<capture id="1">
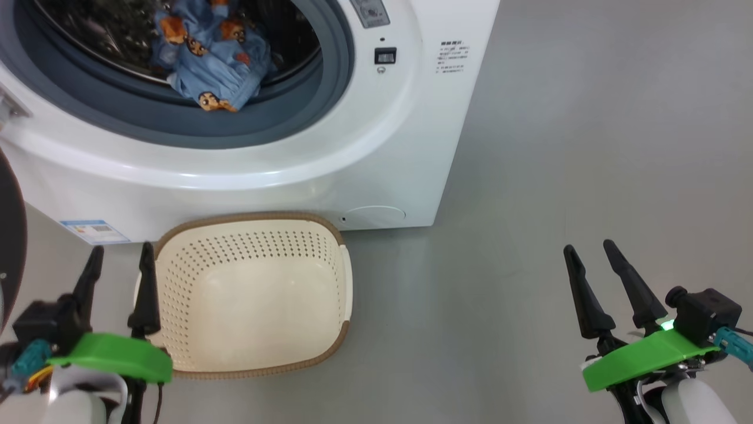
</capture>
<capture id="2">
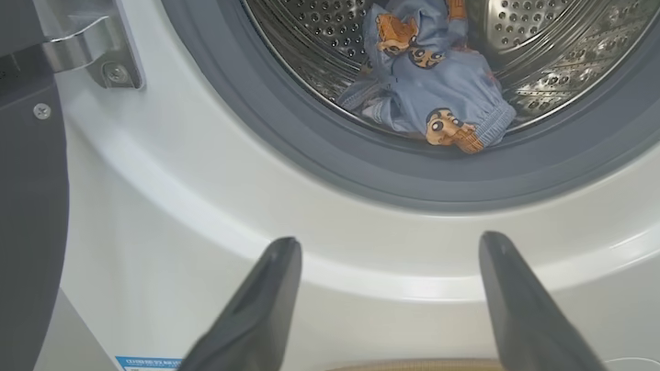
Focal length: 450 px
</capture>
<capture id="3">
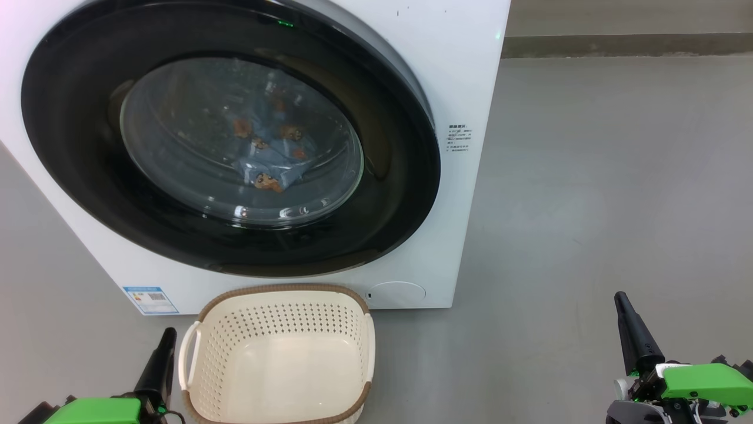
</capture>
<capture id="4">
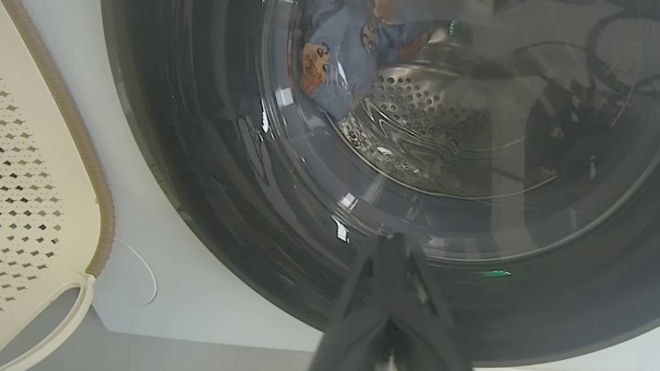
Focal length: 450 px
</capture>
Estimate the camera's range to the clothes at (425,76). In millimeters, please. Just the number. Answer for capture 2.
320
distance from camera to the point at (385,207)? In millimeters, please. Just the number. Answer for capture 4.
390
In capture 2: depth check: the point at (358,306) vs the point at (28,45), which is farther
point at (358,306)
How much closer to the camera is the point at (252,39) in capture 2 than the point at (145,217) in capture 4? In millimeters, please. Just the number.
176
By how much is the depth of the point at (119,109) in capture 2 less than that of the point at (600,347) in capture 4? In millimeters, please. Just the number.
57
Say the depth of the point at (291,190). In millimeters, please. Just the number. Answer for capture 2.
306
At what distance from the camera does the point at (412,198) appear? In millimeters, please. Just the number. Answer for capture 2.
304
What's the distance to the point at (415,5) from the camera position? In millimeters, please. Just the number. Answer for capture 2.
333
